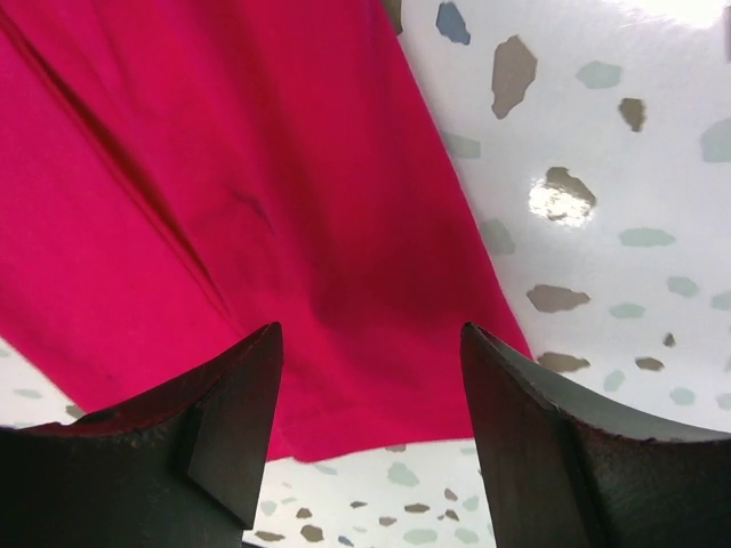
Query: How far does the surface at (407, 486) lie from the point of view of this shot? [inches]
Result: around 9.1 inches
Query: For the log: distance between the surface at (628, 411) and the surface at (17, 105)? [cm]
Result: around 19.5 centimeters
